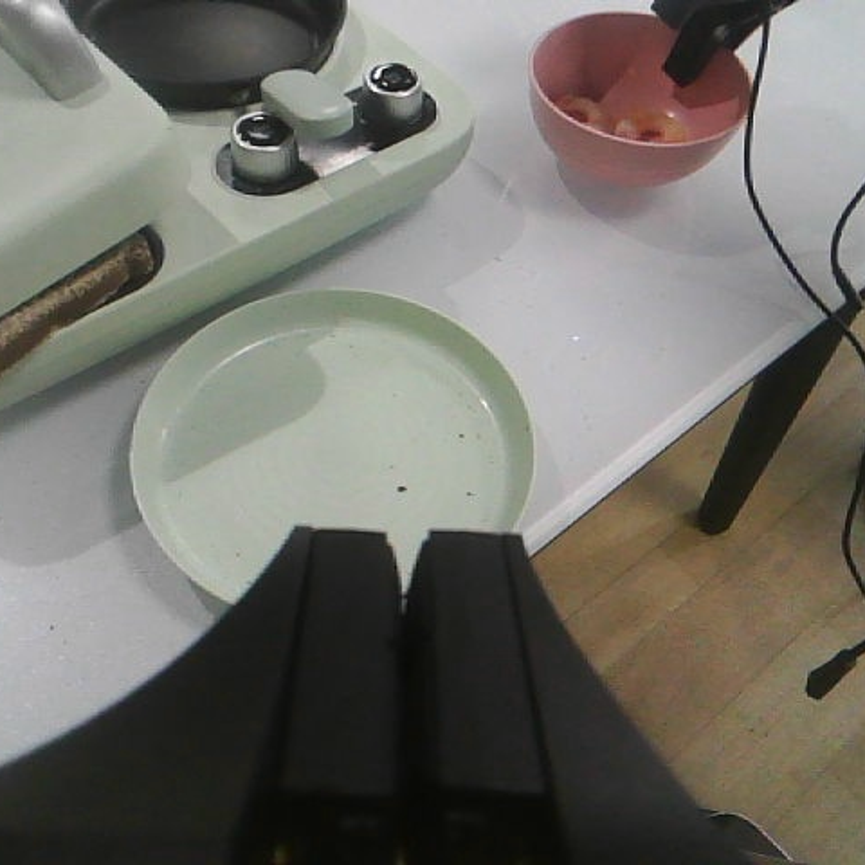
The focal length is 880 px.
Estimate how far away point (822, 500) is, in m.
1.360
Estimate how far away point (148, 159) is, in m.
0.370
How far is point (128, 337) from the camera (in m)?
0.418
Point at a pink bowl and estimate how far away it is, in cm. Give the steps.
Position in the image: (678, 121)
Opposite edges: (530, 99), (748, 99)
Apparent size = 748 - 530 = 218 px
Real size: about 13.6 cm
Distance from the camera = focal length * real size / apparent size = 880 * 13.6 / 218 = 54.9 cm
